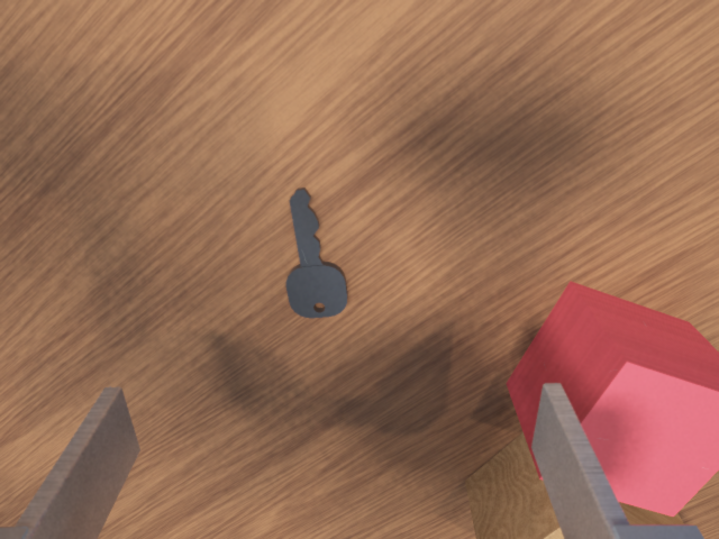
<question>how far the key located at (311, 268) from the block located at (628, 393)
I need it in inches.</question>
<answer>Straight line: 4 inches.</answer>
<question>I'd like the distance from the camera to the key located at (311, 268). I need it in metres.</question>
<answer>Approximately 0.18 metres.</answer>
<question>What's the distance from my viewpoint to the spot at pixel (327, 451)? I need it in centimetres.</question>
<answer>I'd say 22 centimetres.</answer>
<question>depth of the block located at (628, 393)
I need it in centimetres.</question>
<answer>15 centimetres.</answer>
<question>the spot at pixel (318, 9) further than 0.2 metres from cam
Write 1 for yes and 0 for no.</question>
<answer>0</answer>
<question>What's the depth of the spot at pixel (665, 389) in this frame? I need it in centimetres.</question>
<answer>Somewhere near 14 centimetres.</answer>
